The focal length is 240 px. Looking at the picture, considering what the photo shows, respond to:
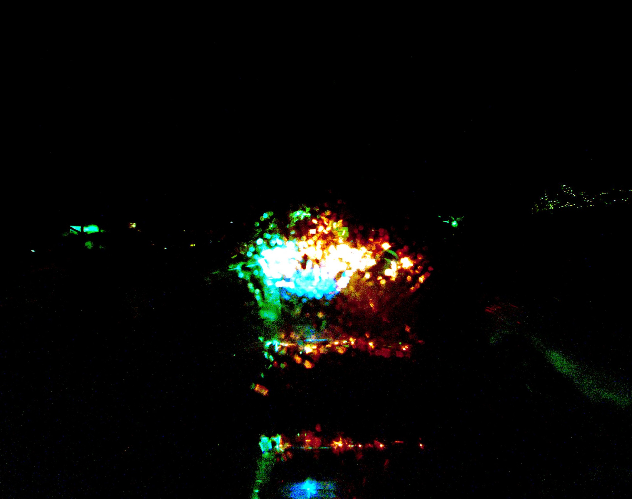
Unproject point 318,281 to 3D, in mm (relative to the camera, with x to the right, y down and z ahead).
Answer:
(-44, 874, 6199)

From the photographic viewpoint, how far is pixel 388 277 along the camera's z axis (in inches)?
400

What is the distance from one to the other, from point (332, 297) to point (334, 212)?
4492 centimetres

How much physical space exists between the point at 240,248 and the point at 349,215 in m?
25.6

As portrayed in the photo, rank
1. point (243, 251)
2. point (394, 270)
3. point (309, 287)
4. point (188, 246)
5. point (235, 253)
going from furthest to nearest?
point (243, 251) → point (235, 253) → point (188, 246) → point (394, 270) → point (309, 287)

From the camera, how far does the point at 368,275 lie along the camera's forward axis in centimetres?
1083

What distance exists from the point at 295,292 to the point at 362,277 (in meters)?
7.21

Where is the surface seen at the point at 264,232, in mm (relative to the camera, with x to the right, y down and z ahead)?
(-3746, -1019, 15818)

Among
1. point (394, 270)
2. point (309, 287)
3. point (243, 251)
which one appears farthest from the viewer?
point (243, 251)

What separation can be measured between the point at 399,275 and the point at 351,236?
1439 inches

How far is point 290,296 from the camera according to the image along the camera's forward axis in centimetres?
622

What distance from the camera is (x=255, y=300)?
23.4ft

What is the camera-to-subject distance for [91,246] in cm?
548

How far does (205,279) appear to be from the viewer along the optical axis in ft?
41.6

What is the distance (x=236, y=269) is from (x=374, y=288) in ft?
47.0

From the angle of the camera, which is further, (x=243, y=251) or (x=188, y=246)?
(x=243, y=251)

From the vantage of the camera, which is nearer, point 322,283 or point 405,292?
point 322,283

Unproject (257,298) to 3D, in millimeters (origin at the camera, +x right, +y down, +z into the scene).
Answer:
(-1983, 1578, 7495)

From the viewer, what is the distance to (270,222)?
52.1ft

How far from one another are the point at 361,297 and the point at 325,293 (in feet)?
5.90

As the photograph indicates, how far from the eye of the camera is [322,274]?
20.5 ft

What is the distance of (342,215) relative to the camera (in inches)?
1975

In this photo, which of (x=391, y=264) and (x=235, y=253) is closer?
(x=391, y=264)
